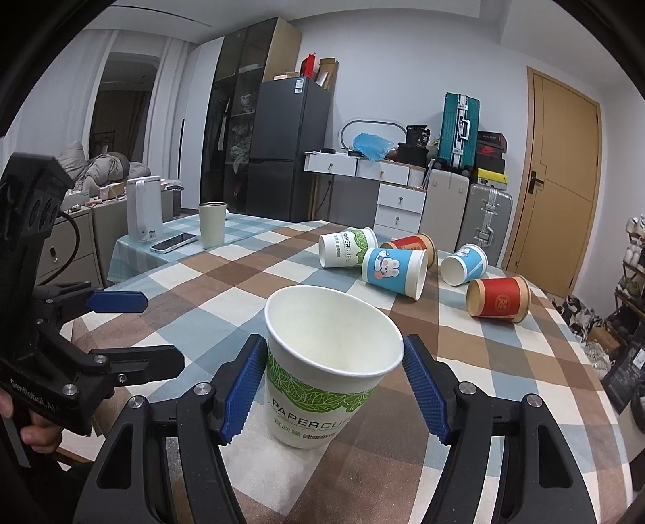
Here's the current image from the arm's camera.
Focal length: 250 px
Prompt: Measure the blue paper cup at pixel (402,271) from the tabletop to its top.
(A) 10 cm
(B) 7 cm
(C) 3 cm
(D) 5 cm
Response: B

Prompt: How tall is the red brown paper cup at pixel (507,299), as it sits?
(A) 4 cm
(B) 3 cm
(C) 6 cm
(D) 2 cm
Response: C

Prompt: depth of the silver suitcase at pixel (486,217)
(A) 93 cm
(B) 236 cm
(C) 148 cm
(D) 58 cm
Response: C

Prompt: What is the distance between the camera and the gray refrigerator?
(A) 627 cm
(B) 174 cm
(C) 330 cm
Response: B

